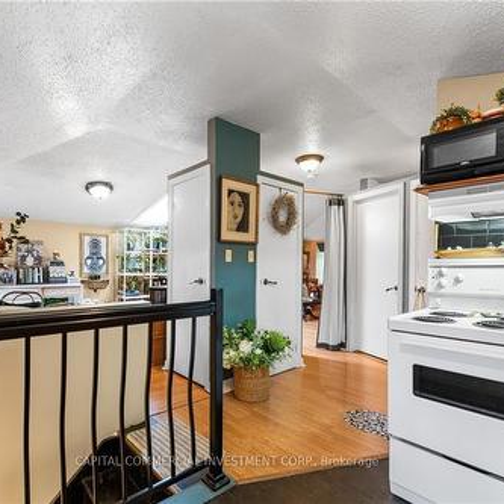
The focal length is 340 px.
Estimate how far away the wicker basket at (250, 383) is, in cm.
262.9
